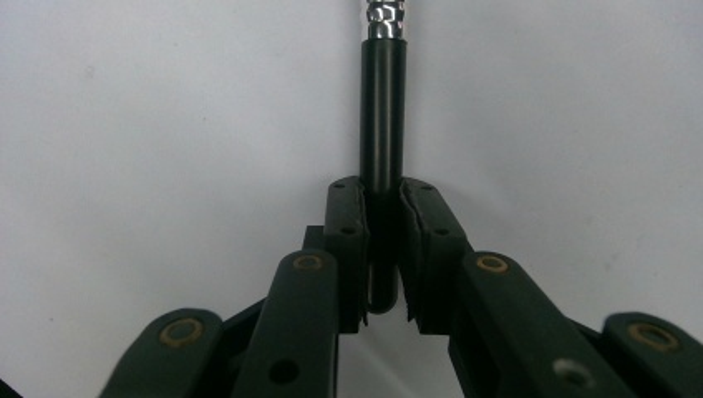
far object point (538,57) vs point (33,315): Point (33,315)
point (330,183) range from camera: 10.7 centimetres
distance from camera to point (314,68): 10.2 centimetres
distance camera to point (556,43): 9.7 centimetres
point (463,43) range from camera: 9.9 centimetres
